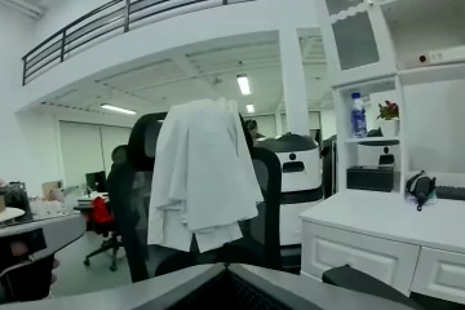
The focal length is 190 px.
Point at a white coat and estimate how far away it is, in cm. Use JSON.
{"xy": [203, 175], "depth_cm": 47.9}
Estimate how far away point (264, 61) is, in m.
3.254
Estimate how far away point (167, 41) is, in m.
2.176
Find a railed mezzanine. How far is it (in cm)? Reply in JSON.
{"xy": [169, 1], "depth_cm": 226.4}
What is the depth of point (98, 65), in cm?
232.2
